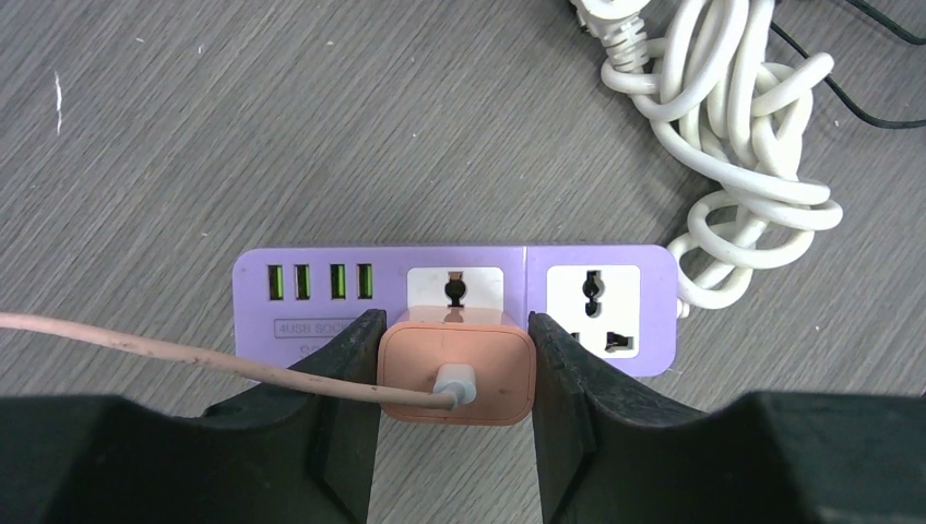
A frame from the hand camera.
**Is the gripper lined up with the purple power strip to within 0.03 metres?**
No

**From the camera, how far is the pink adapter at column 461, row 349? Round it.**
0.12 metres

